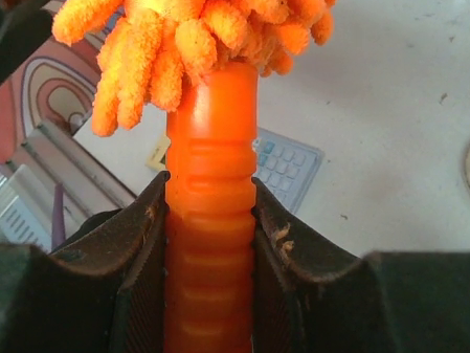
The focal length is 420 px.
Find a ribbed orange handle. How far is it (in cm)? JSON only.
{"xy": [209, 194], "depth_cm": 10.4}
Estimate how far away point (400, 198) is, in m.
0.33
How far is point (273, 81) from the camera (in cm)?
42.8
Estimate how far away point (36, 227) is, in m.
0.46
